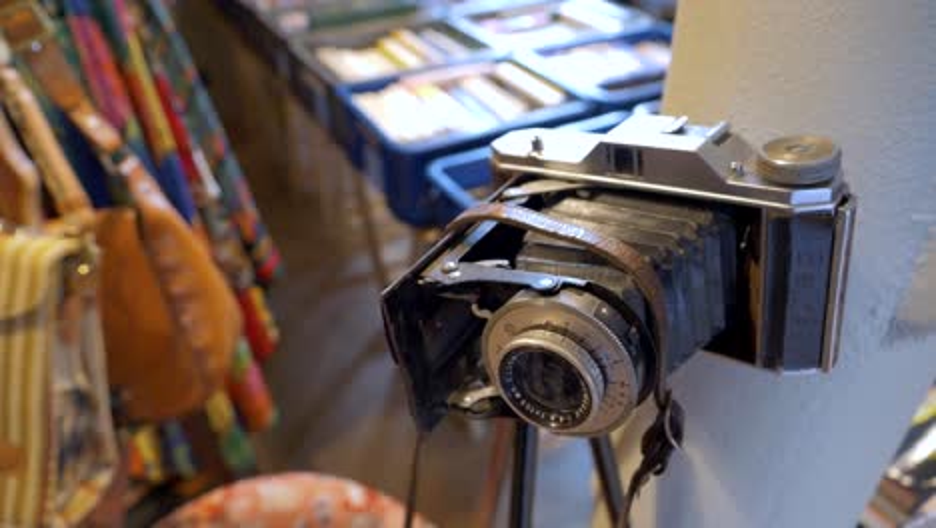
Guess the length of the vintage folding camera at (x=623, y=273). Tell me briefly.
At its longest, the vintage folding camera at (x=623, y=273) measures roughly 16.4 cm.

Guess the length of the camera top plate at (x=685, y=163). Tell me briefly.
At its longest, the camera top plate at (x=685, y=163) measures roughly 12.1 cm.

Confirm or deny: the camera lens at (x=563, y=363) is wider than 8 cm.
Nope.

